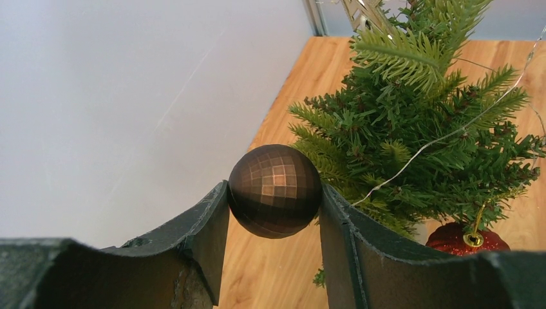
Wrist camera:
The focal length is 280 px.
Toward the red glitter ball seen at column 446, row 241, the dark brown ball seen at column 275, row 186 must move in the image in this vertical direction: down.
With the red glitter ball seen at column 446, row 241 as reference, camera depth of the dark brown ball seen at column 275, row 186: closer.
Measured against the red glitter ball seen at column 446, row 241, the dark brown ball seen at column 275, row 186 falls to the left in the image.
